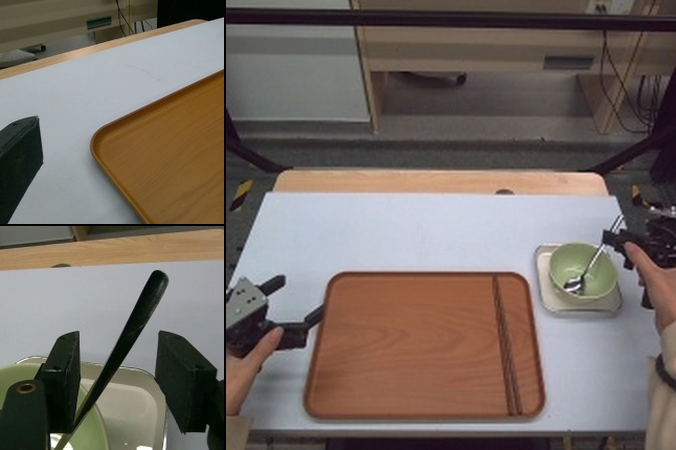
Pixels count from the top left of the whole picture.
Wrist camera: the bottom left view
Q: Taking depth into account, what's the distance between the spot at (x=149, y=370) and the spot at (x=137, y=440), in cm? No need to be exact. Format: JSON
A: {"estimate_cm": 6}
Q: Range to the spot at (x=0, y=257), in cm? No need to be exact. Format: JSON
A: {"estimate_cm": 42}
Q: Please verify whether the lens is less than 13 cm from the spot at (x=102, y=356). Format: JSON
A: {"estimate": false}
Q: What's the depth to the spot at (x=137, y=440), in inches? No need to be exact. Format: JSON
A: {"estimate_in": 7}
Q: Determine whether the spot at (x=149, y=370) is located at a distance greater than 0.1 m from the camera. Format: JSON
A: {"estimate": true}
